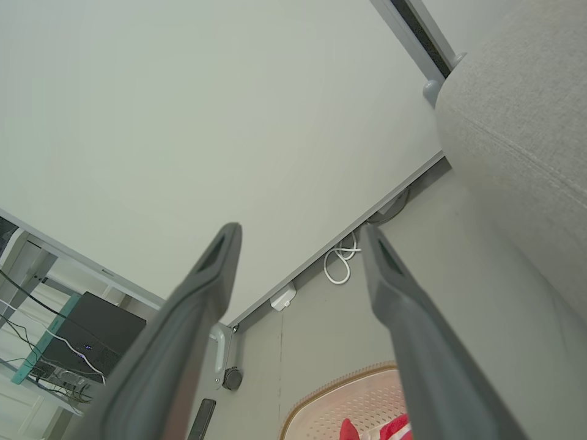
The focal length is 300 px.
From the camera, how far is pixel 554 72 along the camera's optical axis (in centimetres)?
23.7

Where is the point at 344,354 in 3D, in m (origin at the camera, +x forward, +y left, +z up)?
(0.693, -0.119, -0.314)

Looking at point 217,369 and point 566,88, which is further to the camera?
point 217,369

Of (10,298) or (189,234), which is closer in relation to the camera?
(189,234)

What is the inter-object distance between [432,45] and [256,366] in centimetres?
97.1

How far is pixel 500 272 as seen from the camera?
53.1 cm

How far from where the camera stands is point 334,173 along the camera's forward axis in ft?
2.477

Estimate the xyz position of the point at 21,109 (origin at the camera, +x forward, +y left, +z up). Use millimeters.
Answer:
(635, 590, 240)

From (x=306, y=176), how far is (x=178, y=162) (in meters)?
0.309

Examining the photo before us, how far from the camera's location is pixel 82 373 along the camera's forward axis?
4.919 feet

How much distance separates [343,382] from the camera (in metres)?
0.465

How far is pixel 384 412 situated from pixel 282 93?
2.110 feet

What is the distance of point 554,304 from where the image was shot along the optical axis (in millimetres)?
437

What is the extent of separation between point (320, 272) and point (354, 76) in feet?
1.897

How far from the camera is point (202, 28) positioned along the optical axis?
1.885 feet

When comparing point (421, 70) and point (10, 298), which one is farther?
point (10, 298)

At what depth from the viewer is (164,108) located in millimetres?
651
